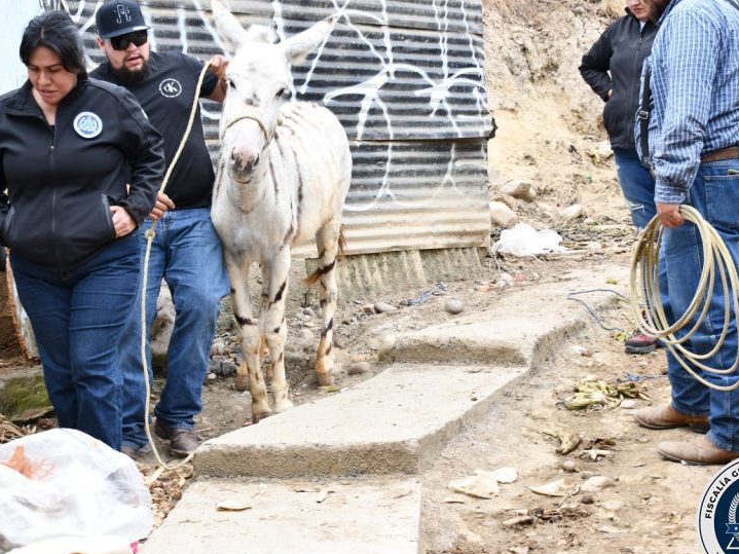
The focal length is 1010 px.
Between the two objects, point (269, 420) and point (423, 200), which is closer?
point (269, 420)

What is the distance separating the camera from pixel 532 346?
5480mm

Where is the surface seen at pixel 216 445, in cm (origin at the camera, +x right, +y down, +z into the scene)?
(-63, 69, 416)

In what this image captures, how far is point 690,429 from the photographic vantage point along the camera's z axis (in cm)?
460

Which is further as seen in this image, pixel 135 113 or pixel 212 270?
pixel 212 270

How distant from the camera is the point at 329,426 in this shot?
4363mm

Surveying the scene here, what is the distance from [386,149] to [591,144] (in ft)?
15.2

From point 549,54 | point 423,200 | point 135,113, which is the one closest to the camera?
point 135,113

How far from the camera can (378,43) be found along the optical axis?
294 inches

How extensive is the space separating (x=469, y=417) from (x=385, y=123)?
343 cm

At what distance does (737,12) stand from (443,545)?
2292 mm

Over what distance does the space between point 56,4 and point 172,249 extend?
1.68m

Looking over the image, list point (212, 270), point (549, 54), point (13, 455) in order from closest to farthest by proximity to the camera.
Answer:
1. point (13, 455)
2. point (212, 270)
3. point (549, 54)

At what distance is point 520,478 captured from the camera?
4246 mm

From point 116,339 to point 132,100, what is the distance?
999 millimetres

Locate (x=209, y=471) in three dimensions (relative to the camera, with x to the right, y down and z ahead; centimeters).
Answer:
(-66, 80, 417)

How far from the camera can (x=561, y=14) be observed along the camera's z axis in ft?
39.7

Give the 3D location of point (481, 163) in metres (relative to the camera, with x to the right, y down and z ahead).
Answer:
(0.90, -0.91, 8.18)

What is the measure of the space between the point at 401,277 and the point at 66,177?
406 cm

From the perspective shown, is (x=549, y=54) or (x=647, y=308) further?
(x=549, y=54)

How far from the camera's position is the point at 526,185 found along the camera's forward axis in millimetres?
10314

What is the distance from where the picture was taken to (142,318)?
15.0 feet

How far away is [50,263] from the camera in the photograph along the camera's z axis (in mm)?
4001
